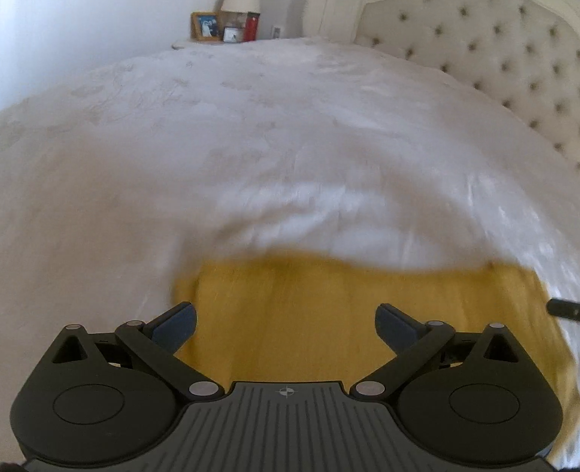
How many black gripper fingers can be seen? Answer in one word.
Two
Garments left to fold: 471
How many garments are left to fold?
There are 471 garments left to fold.
depth check: point <380, 229> beyond point <331, 163>? Reply YES or NO.
NO
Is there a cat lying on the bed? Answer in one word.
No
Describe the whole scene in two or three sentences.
A mustard-yellow piece of fabric lies on a bed with a pale, whitish cover. A cream tufted headboard is at the upper right, and a lamp, a framed picture and a few small items stand beside the bed in the background. Two black gripper fingers reach in from the bottom corners.
